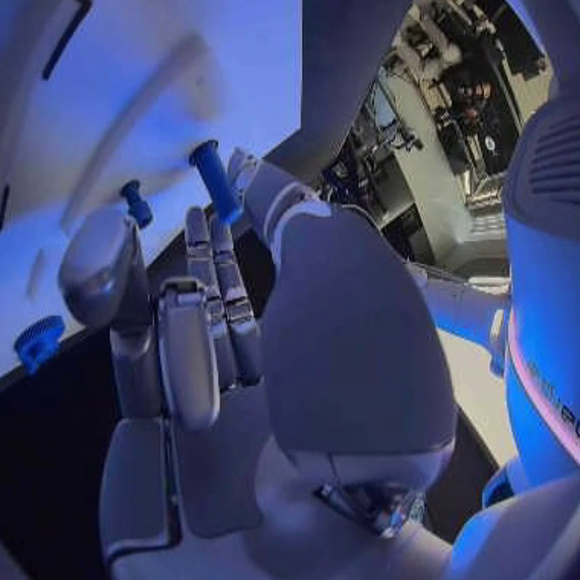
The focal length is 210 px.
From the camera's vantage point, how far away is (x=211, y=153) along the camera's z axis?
108mm

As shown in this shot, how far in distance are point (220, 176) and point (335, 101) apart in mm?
172

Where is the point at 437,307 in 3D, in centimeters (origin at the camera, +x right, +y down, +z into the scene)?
(33.0, 3.9, 39.9)

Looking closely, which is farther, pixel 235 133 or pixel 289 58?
pixel 235 133

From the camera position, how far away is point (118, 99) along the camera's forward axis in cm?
4.7

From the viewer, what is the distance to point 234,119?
0.11m

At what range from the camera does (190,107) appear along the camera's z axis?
0.08m

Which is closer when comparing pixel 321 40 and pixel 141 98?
pixel 141 98

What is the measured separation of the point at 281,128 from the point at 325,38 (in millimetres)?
88

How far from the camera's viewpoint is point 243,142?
147 mm

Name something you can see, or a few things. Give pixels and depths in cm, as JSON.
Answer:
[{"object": "shorter blue peg", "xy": [135, 203], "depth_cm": 8.7}]

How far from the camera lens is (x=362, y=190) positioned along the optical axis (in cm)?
57.5

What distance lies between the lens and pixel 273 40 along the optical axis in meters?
0.07

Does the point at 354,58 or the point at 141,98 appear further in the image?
the point at 354,58

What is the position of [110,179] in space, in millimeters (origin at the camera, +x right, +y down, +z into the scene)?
(-88, -41, 70)

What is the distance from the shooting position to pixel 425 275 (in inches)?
17.25

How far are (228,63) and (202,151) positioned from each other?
48 mm

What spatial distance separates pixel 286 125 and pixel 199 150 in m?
0.11
